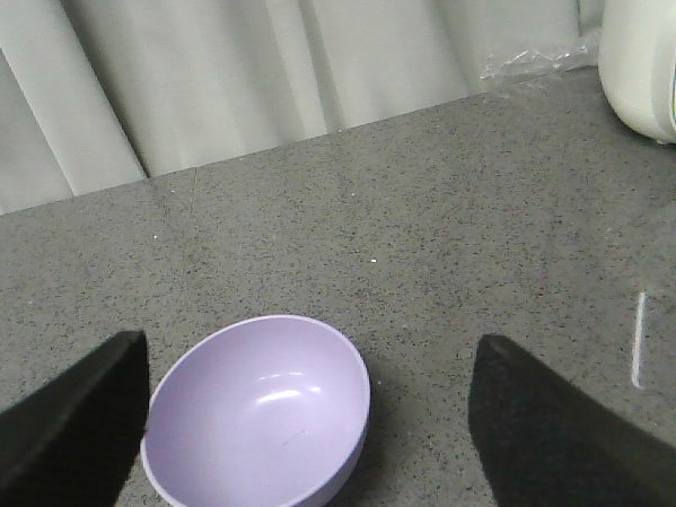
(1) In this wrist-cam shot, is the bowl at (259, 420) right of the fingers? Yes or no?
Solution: No
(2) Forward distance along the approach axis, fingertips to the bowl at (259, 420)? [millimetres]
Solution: Approximately 195 millimetres
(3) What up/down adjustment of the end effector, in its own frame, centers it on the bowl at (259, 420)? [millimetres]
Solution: Down 172 millimetres
